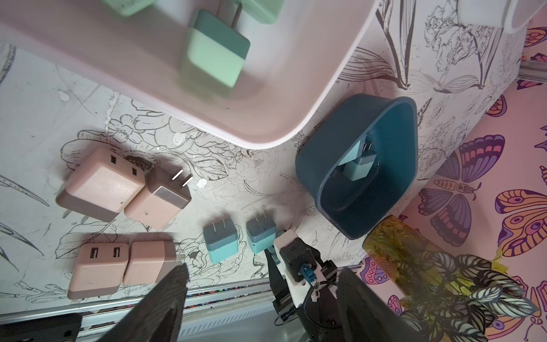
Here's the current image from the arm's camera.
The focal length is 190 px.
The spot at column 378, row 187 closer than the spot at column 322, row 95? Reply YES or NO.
NO
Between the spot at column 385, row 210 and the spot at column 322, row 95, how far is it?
12.5 inches
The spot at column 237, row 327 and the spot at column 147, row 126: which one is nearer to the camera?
the spot at column 147, row 126
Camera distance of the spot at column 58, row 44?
3.0 inches
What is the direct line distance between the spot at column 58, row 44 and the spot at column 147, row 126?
3.5 inches
